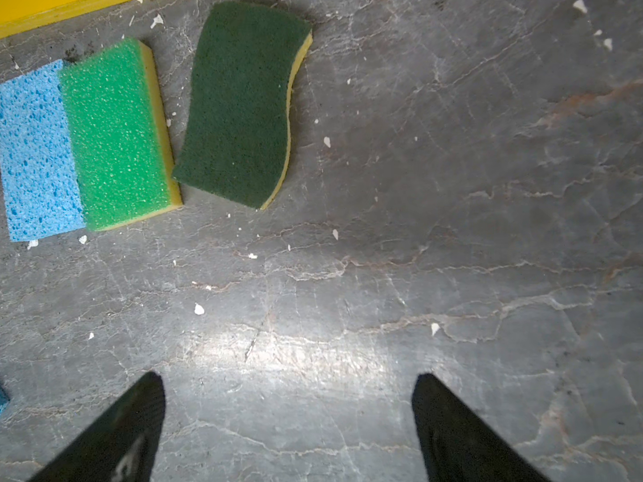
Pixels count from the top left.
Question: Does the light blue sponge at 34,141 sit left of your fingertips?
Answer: Yes

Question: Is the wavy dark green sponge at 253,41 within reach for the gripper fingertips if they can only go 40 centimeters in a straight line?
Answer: Yes

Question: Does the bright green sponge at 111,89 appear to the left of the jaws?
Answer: Yes

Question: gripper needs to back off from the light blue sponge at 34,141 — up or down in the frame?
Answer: Down

